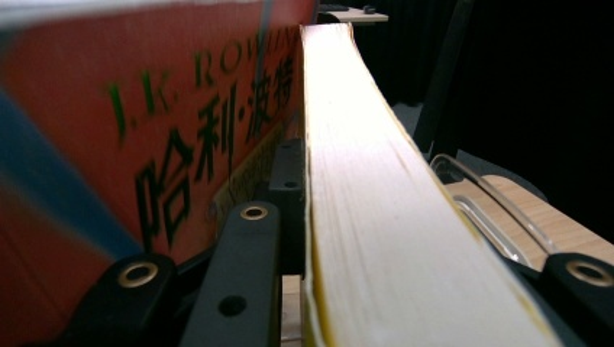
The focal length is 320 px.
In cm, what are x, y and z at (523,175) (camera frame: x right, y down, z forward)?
(81.7, 0.7, 117.7)

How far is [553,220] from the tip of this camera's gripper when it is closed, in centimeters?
40.2

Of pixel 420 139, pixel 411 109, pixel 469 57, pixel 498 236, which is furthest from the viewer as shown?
pixel 411 109

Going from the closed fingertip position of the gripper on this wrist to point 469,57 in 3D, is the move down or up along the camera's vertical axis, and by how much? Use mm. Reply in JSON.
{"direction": "up", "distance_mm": 421}

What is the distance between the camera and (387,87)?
2373 mm

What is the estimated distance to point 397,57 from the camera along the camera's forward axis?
2.27 metres

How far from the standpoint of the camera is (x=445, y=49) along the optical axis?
1.20 metres

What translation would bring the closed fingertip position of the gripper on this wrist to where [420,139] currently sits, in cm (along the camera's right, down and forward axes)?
(51.1, -15.1, 131.6)

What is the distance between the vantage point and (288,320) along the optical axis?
262 mm

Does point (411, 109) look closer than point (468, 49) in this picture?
No

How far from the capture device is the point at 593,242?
0.34m

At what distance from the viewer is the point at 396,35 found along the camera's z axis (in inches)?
86.04

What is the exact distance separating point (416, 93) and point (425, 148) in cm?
112.5

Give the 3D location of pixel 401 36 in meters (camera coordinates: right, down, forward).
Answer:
(0.669, -0.967, 2.204)

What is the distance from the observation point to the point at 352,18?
4.853 feet

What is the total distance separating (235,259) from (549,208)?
1.518 ft

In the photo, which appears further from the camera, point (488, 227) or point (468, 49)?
point (468, 49)

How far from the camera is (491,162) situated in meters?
1.31

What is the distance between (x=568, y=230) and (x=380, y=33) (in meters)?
2.06

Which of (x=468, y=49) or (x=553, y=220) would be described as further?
(x=468, y=49)

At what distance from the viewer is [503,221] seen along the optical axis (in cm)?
37.3

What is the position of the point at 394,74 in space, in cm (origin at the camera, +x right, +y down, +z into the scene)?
(65.4, -74.2, 233.6)

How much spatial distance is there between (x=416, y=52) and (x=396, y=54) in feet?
0.52

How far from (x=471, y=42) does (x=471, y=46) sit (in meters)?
0.01

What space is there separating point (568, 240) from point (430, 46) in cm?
219.9

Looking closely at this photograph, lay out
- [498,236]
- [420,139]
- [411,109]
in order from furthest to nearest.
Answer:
[411,109]
[420,139]
[498,236]
